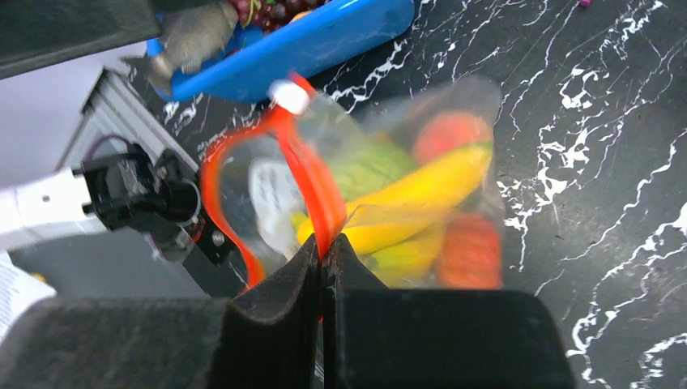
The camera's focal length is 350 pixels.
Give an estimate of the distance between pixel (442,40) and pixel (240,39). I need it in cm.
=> 26.7 centimetres or so.
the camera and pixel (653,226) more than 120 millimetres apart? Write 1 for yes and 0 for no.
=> 1
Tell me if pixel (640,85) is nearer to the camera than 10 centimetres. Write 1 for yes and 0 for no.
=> 0
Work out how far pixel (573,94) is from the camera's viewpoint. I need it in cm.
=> I'd say 33.3 centimetres.
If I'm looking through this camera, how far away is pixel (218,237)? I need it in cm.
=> About 48.1 centimetres.
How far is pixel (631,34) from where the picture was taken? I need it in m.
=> Close to 0.319 metres.
